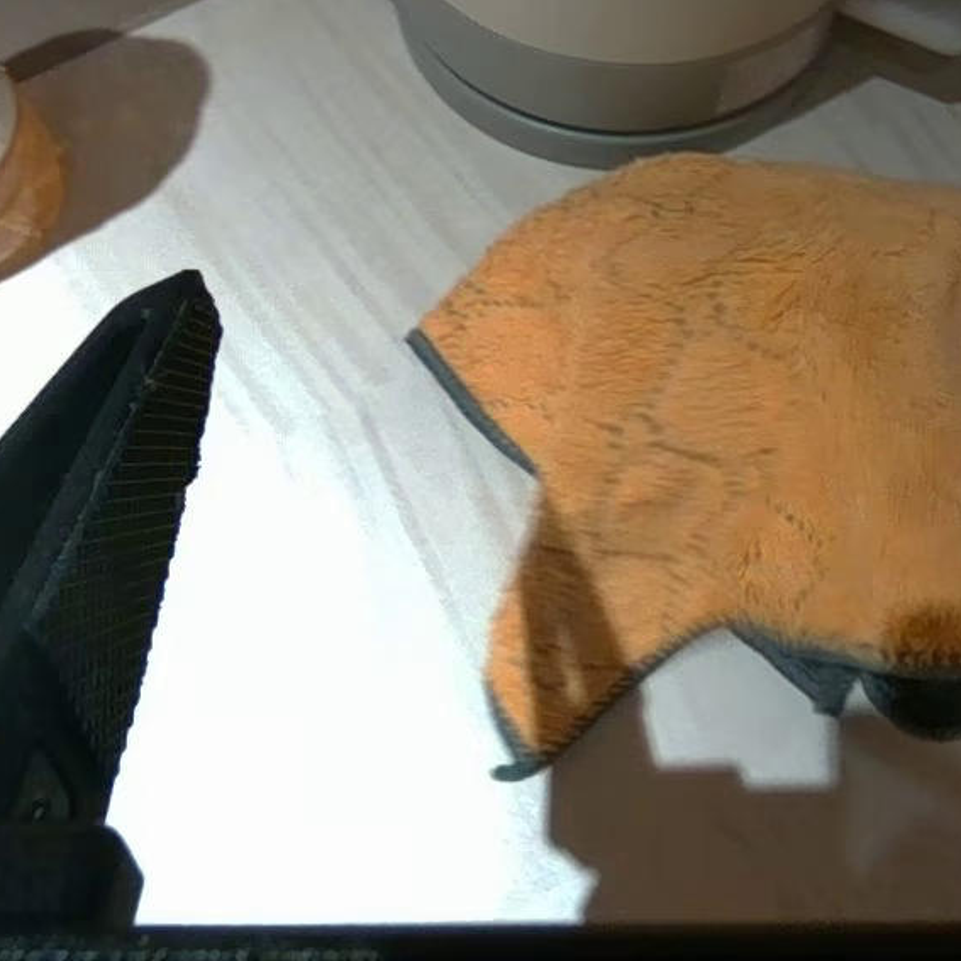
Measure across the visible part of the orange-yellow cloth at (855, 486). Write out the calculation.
True size ~ 12.2 cm
Edge pixels: (798, 167), (889, 672)
Size in pixels = sqrt((889 - 798)**2 + (672 - 167)**2) = 513 px
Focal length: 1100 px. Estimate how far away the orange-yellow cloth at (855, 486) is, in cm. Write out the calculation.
Depth = focal length * true size / size in pixels = 1100 * 12.2 / 513 = 26.2 cm
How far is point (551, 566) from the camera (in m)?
0.249
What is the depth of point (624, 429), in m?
0.241
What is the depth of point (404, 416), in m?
0.297
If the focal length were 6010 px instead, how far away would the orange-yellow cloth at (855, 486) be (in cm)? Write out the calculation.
Depth = focal length * true size / size in pixels = 6010 * 12.2 / 513 = 142.9 cm
